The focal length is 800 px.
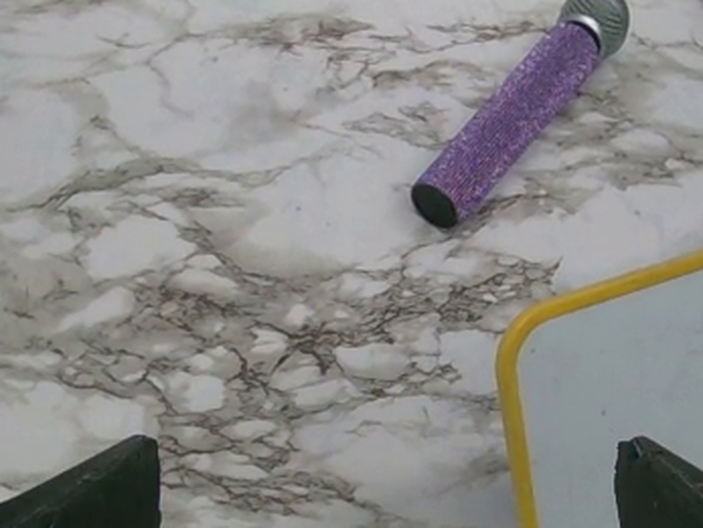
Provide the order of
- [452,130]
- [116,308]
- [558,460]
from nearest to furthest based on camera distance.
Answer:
[558,460]
[116,308]
[452,130]

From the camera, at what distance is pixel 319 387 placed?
41.7 cm

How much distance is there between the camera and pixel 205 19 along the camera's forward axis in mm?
568

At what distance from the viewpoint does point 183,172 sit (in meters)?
0.489

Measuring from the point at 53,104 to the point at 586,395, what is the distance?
1.247 feet

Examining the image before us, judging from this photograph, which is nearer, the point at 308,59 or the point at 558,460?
the point at 558,460

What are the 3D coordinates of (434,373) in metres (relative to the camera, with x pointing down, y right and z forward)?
(0.060, 0.046, 0.429)

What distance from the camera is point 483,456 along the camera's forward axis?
403 mm

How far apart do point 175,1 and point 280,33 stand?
0.244 ft

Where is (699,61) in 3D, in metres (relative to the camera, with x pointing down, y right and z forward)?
(-0.157, 0.270, 0.611)

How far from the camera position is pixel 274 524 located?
37.2 cm

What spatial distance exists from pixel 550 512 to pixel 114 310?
0.259 m

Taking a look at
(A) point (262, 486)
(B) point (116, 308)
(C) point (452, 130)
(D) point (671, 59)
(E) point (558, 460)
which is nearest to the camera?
(E) point (558, 460)

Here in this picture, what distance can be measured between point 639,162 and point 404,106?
16.5 centimetres

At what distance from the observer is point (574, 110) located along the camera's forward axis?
0.562m

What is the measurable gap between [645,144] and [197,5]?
0.323m

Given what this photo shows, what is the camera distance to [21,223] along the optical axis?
1.495 ft

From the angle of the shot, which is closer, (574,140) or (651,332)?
(651,332)

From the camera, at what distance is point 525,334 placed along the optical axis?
258 millimetres

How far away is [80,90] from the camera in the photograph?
51.7cm

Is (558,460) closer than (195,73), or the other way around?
(558,460)

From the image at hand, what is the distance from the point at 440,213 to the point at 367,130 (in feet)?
0.287

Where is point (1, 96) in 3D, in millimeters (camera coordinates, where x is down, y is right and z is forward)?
(-99, -208, 507)
